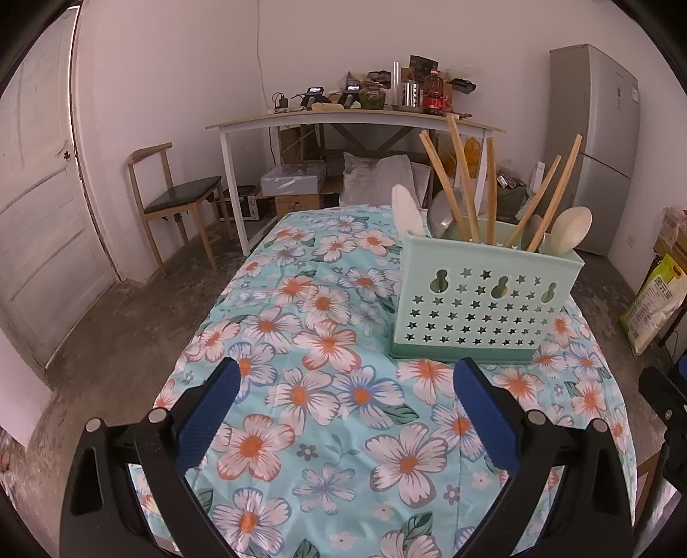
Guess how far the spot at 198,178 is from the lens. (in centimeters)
145.9 cm

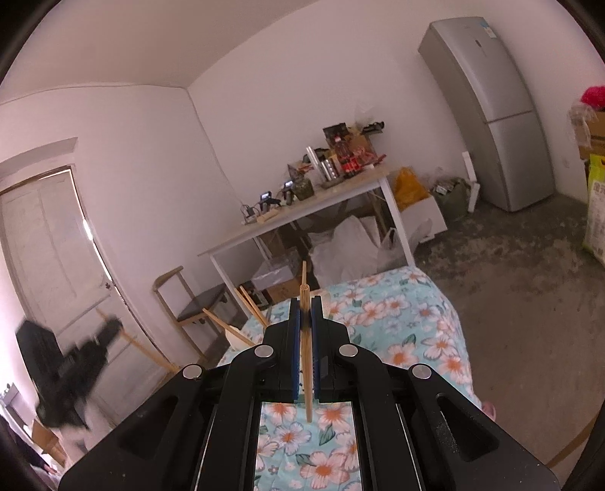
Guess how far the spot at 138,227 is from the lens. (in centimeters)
151.8 cm

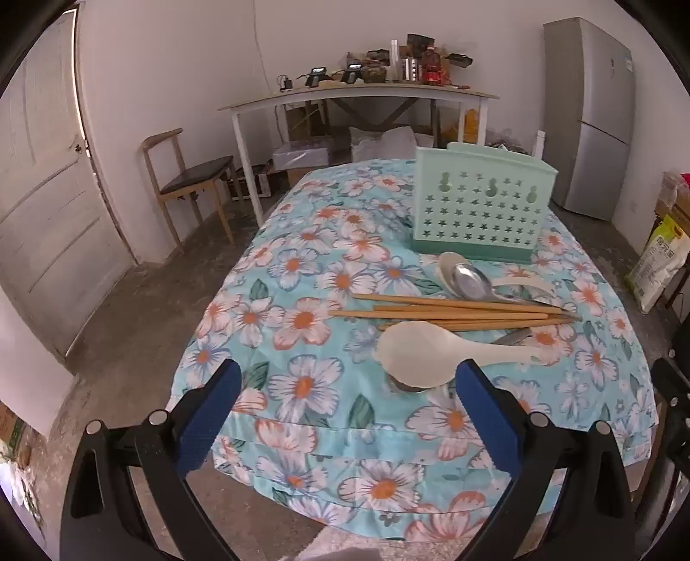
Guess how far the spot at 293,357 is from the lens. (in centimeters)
23.5 cm

